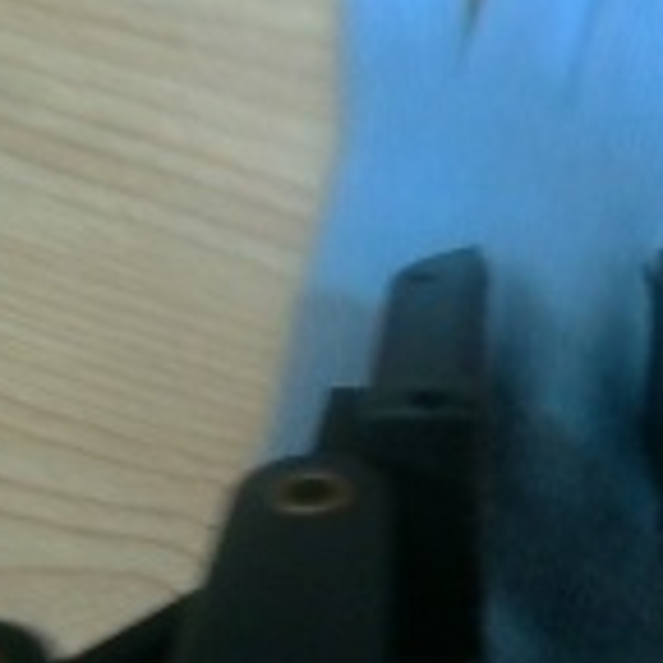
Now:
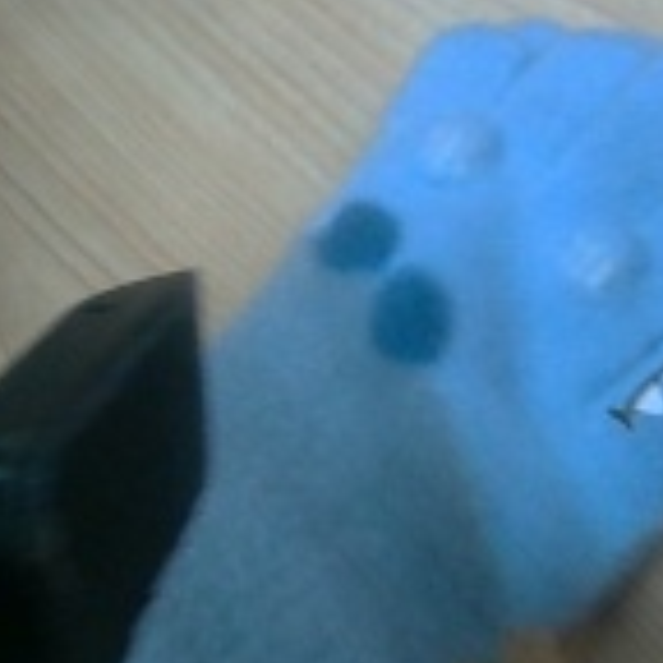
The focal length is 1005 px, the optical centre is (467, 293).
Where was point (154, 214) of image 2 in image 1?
[9, 367]
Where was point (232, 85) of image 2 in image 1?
[44, 162]
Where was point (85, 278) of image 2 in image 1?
out of view
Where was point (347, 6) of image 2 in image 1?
[154, 13]
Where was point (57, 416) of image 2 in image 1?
on the gripper
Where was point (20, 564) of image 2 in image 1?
on the gripper
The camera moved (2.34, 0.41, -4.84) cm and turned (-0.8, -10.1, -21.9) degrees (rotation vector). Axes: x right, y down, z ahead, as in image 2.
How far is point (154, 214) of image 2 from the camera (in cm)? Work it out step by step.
Same point in image 1: (9, 367)
Lens distortion: small
Corrected for the turn = (9, 367) rotated by (0.8, 10.1, 21.9) degrees = (213, 216)
Disparity in x = 213 − 154 = 59 px
Pixels from centre = 213 − 467 = -254 px
Depth = (focal length × move right − pixels from centre × move ahead) / disparity = (1005 × 2.34 − (-254) × (-4.84)) / 59 = (2351.7 − 1229.36) / 59 = 1122.34 / 59 = 19.0 cm
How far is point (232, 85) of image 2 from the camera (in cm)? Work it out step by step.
Same point in image 1: (44, 162)
Lens distortion: small
Corrected for the turn = (44, 162) rotated by (0.8, 10.1, 21.9) degrees = (312, 46)
Disparity in x = 312 − 232 = 80 px
Pixels from centre = 312 − 467 = -155 px
Depth = (focal length × move right − pixels from centre × move ahead) / disparity = (1005 × 2.34 − (-155) × (-4.84)) / 80 = (2351.7 − 750.2) / 80 = 1601.5 / 80 = 20.0 cm
